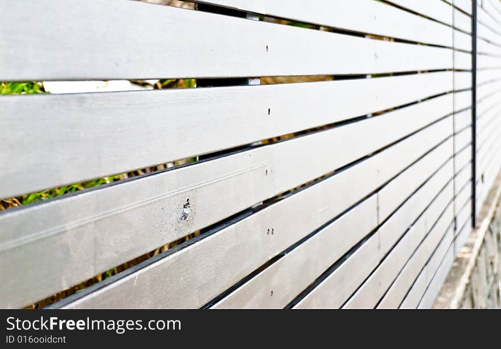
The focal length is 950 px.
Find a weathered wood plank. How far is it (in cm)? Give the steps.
Position in the image: (252, 243)
Endpoints: (67, 306), (451, 126)
Apparent size = √((451 − 67)² + (306 − 126)²) = 424 px
Real size ≈ 120.0 cm
Depth = focal length × real size / apparent size = 950 × 120.0 / 424 = 268.9 cm
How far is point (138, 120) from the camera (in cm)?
222.5
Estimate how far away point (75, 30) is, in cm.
205.1
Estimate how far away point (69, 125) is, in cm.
204.6
